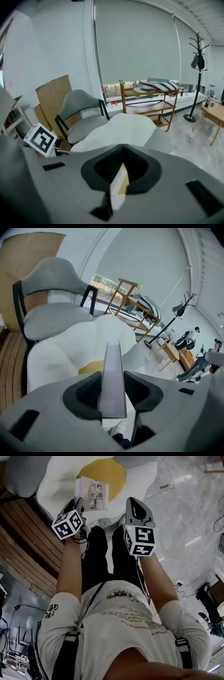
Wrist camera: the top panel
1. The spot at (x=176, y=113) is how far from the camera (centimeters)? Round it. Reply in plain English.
The range from the camera to the spot at (x=176, y=113) is 115 cm.
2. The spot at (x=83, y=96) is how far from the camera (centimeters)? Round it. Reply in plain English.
The range from the camera to the spot at (x=83, y=96) is 82 cm.
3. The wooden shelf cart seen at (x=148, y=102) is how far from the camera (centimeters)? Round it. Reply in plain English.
The range from the camera to the wooden shelf cart seen at (x=148, y=102) is 89 cm.
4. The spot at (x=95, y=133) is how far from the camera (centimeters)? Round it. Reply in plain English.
The range from the camera to the spot at (x=95, y=133) is 54 cm.
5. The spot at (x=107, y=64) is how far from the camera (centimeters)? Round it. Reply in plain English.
The range from the camera to the spot at (x=107, y=64) is 86 cm.
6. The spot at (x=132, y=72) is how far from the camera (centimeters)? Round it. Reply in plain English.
The range from the camera to the spot at (x=132, y=72) is 92 cm.
